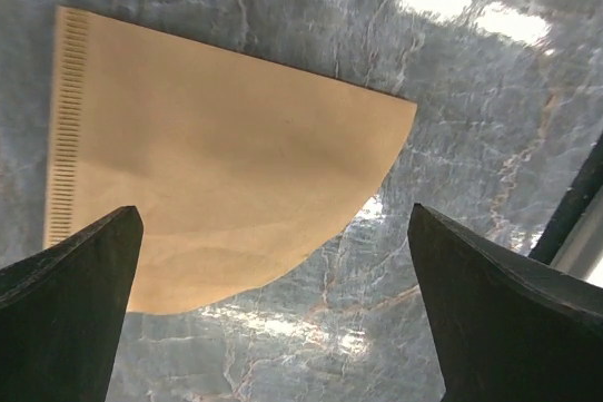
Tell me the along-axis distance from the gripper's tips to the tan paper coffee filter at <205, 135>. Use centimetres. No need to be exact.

3

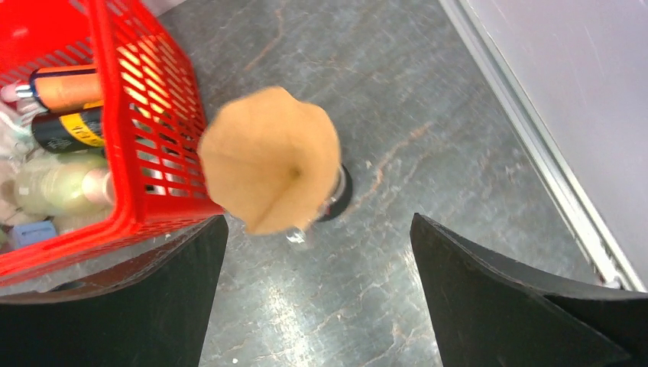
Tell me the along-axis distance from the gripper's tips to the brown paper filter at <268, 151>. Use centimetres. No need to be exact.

13

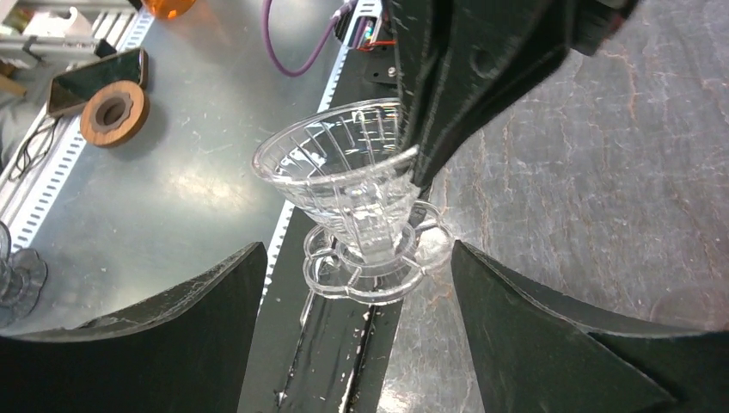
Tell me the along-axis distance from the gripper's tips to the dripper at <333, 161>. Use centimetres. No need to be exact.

9

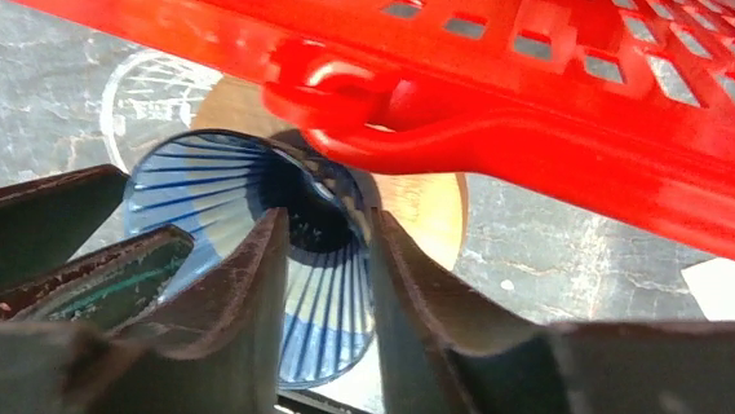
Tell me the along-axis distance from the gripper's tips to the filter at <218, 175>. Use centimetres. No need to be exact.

4

